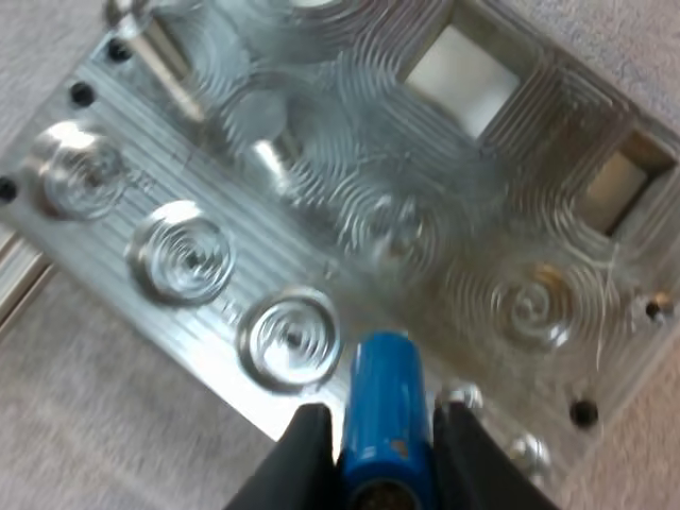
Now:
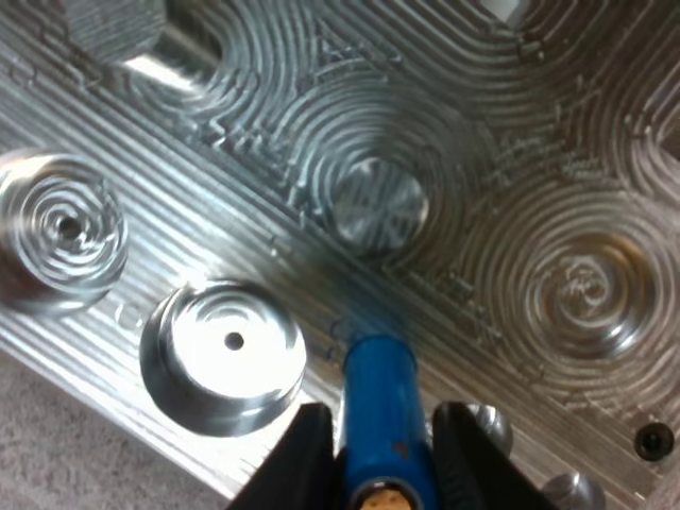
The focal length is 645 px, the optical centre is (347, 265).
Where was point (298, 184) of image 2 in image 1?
[343, 231]
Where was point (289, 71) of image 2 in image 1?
[341, 162]
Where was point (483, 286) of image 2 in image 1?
[462, 299]
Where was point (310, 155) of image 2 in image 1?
[351, 212]
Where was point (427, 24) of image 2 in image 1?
[425, 137]
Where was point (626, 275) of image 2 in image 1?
[557, 294]
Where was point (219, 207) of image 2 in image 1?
[293, 245]
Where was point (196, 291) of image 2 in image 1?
[274, 297]
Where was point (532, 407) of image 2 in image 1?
[497, 383]
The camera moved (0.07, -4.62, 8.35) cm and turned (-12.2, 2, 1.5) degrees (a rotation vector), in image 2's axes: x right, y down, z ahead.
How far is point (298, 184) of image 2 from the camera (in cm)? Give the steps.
Match in image 1: (343, 231)
Lens distortion: small
Without the rotation = (343, 231) rotated by (12.2, -2, -1.5) degrees = (317, 90)
Parallax in y = 90 - 184 = -94 px
Pixels from centre = 90 - 265 = -175 px
Depth = (focal length × move down - pixels from centre × move ahead) / parallax = (645 × (-4.62) - (-175) × 8.35) / (-94) = (-2979.9 - (-1461.25)) / (-94) = -1518.65 / (-94) = 16.2 cm
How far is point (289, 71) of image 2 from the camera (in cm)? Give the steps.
Match in image 1: (341, 162)
Lens distortion: small
Without the rotation = (341, 162) rotated by (12.2, -2, -1.5) degrees = (313, 14)
Parallax in y = 14 - 71 = -57 px
Pixels from centre = 14 - 265 = -251 px
Depth = (focal length × move down - pixels from centre × move ahead) / parallax = (645 × (-4.62) - (-251) × 8.35) / (-57) = (-2979.9 - (-2095.85)) / (-57) = -884.05 / (-57) = 15.5 cm
